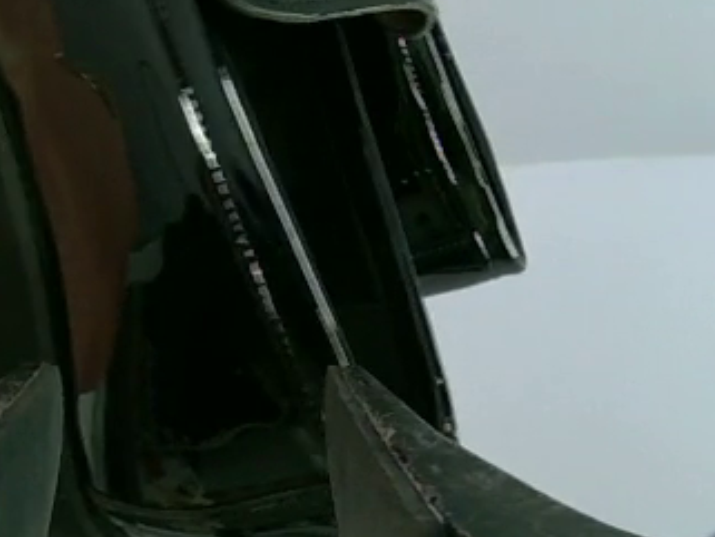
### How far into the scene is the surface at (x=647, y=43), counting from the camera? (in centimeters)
Estimated at 69.7cm.

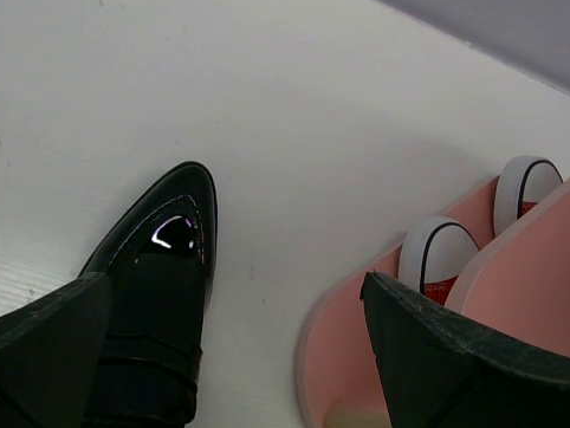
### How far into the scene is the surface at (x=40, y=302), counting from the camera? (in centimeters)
Estimated at 11.1cm.

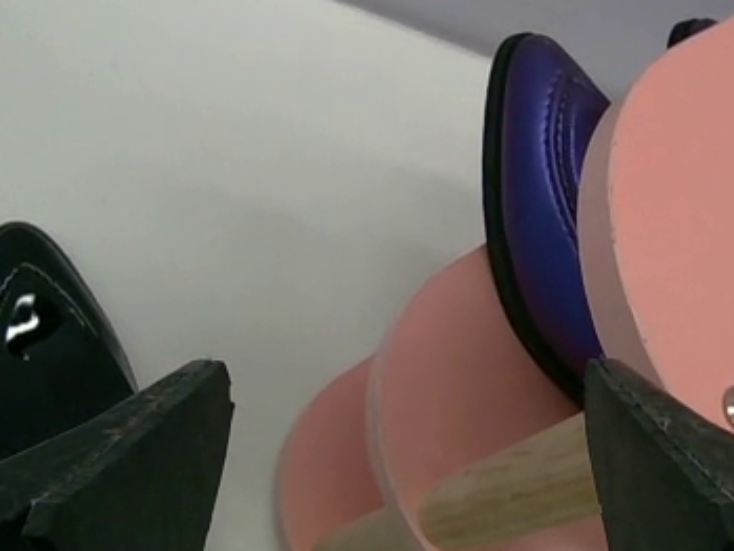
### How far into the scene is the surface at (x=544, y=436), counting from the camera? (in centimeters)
Estimated at 25.2cm.

